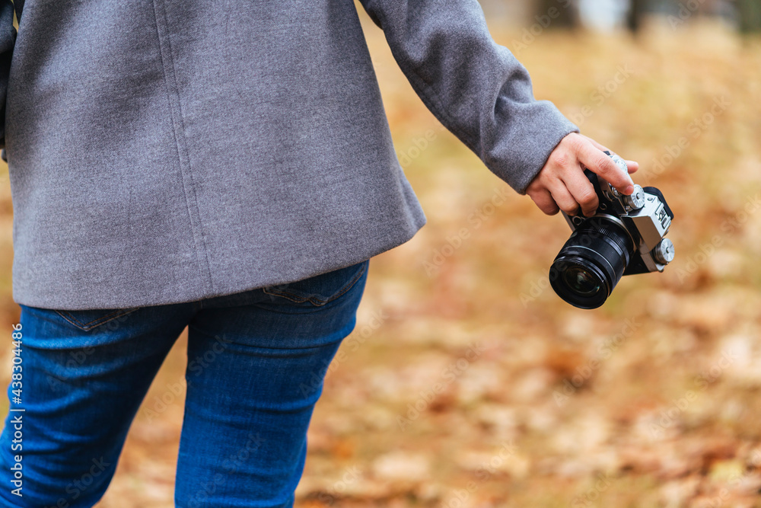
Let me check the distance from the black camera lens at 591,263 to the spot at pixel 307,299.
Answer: 0.258 metres.
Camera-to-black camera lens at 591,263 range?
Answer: 0.920 metres.
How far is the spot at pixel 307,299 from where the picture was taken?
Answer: 0.915 metres.
